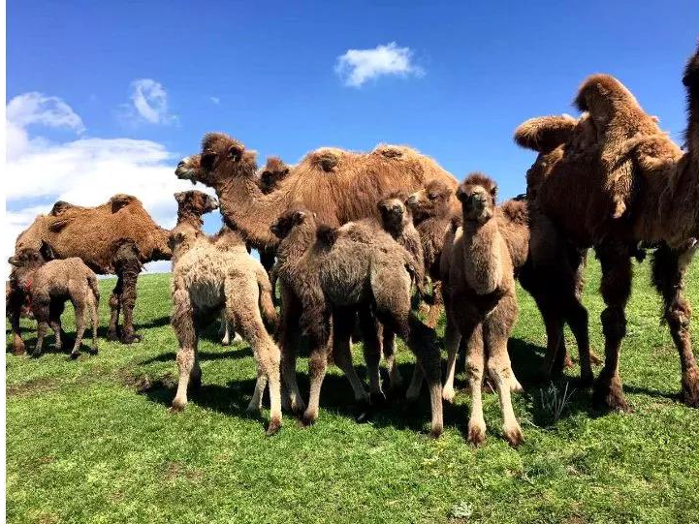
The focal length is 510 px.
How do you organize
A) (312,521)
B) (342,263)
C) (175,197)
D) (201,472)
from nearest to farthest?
(312,521), (201,472), (342,263), (175,197)

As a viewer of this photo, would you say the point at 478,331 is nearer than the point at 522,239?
Yes

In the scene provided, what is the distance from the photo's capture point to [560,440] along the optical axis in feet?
17.8

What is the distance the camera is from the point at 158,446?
5982mm

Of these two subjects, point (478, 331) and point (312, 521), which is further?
point (478, 331)

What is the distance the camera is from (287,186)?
9439 millimetres

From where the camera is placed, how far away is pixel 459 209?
7.93 meters

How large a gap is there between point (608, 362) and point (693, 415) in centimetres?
103

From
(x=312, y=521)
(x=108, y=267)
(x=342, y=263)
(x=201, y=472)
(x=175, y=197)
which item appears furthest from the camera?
(x=108, y=267)

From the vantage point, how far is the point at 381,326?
806cm

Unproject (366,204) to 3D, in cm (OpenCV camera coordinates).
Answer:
(32, -104, 929)

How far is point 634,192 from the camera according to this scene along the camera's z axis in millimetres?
5895

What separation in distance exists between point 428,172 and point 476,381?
5.31 metres

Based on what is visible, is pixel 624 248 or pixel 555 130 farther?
pixel 555 130

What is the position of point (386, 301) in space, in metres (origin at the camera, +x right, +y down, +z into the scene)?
(0.44, 0.47, 6.07)

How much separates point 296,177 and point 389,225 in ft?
11.2

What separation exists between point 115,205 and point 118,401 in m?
9.04

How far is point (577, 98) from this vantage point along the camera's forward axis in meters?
7.32

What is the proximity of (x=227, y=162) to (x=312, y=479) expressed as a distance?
5988 mm

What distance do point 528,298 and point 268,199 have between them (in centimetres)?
795

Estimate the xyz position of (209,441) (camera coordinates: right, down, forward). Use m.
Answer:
(-1.64, 2.11, 6.04)

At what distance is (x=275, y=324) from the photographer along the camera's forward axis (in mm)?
7399

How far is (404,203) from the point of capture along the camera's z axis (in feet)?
23.2
